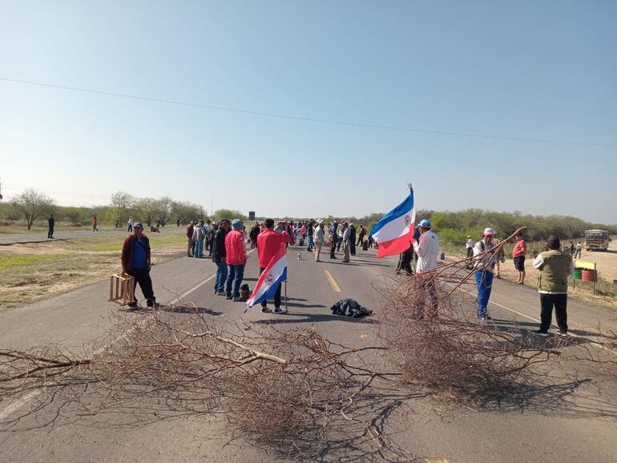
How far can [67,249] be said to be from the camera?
2600 cm

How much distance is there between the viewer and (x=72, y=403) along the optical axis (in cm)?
400

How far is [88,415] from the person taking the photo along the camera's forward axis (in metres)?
3.77

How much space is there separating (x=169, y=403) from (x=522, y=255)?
14947 mm

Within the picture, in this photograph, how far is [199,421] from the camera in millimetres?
3680

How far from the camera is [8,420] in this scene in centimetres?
363

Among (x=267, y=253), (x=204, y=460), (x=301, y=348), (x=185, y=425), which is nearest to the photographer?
(x=204, y=460)

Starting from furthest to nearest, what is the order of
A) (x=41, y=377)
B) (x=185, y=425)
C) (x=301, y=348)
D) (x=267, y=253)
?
(x=267, y=253) → (x=301, y=348) → (x=41, y=377) → (x=185, y=425)

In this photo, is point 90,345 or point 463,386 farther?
point 90,345

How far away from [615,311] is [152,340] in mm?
11621

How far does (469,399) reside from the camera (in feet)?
14.0

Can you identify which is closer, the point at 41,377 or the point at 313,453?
the point at 313,453

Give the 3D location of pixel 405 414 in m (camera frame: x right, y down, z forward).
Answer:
(0.97, 1.84, 3.88)

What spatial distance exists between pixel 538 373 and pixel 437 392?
158 centimetres

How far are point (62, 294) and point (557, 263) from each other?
11522 millimetres

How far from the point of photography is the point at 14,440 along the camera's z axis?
329cm

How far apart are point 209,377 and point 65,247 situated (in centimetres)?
2809

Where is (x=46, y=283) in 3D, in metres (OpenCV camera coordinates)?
(-8.10, 1.59, 11.91)

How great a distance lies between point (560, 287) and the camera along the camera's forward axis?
272 inches

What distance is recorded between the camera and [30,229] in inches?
2068

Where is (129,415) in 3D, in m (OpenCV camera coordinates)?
(-1.76, 1.80, 3.79)

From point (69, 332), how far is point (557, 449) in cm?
696
